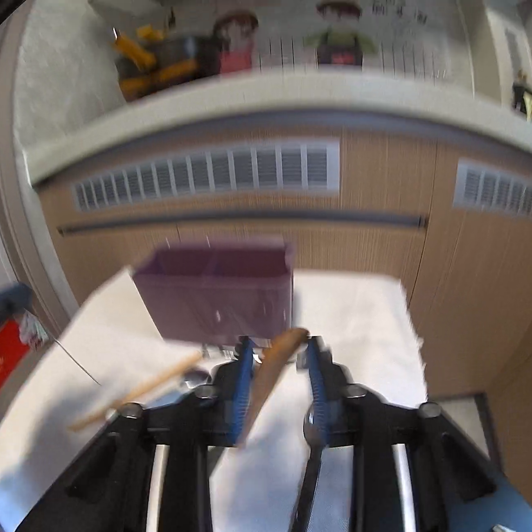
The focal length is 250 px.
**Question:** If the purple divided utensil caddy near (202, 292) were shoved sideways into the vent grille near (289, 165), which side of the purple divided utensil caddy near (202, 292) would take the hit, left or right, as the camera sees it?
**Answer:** Right

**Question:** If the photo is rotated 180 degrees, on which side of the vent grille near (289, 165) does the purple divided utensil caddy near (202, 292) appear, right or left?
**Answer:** Right

